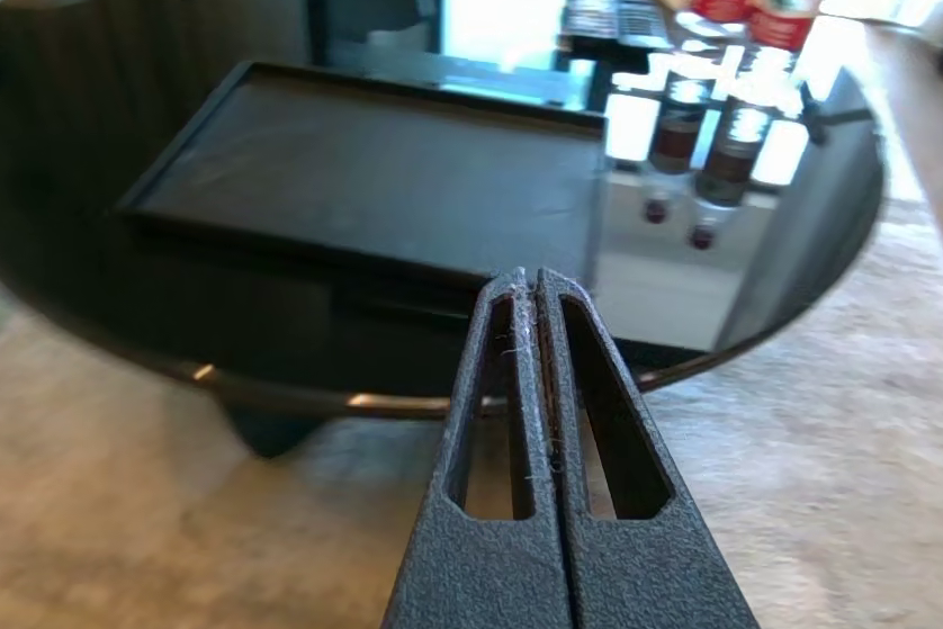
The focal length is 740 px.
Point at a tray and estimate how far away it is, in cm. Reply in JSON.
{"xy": [356, 178], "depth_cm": 61.5}
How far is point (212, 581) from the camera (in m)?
0.83
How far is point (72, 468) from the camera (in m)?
0.90
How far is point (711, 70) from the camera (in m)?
0.77
